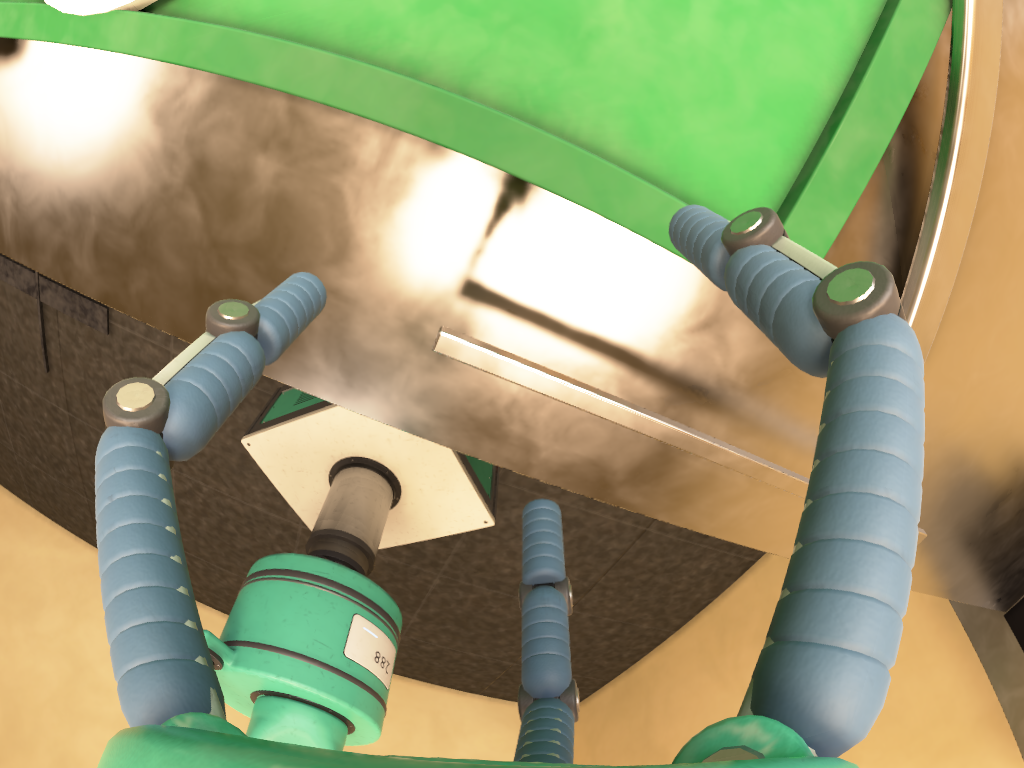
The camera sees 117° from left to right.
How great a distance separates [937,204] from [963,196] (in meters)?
0.03

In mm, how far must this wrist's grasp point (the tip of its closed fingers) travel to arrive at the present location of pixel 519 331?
182

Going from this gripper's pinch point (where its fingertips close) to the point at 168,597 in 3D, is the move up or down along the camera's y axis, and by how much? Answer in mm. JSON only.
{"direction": "down", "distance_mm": 39}

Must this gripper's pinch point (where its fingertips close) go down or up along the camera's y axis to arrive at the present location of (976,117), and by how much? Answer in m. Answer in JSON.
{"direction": "up", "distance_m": 0.167}

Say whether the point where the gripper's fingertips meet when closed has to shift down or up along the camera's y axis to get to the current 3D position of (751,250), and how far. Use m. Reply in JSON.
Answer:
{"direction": "up", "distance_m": 0.020}

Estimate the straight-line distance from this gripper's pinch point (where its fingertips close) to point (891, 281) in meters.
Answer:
0.12

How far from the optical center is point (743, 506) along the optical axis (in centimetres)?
43.2

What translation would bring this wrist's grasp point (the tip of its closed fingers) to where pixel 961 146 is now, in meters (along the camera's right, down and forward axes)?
(0.294, -0.147, 0.041)

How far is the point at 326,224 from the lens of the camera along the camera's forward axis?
0.31 metres

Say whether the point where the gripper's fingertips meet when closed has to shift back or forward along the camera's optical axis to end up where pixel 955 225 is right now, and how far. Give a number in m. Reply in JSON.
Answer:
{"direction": "forward", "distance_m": 0.076}

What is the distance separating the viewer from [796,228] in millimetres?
263

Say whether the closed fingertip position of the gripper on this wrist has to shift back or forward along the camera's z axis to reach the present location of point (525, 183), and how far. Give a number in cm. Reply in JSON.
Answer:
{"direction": "forward", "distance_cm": 12.6}

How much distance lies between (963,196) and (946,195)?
2.0 centimetres

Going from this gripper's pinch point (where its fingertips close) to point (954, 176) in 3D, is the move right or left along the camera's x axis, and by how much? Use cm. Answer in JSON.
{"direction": "right", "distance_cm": 29.4}

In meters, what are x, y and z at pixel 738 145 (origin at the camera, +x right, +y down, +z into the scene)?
(0.135, -0.142, 0.256)

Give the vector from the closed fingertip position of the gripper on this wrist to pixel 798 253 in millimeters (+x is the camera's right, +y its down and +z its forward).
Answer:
(58, -18, -79)

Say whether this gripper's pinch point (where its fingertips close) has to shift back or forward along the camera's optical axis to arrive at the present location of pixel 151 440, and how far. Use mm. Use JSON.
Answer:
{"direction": "back", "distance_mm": 90}

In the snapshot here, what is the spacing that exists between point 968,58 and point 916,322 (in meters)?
0.20

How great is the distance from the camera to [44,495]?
1.93 metres

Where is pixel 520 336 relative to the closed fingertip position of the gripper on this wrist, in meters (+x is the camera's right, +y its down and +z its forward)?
(0.006, -0.024, 0.181)
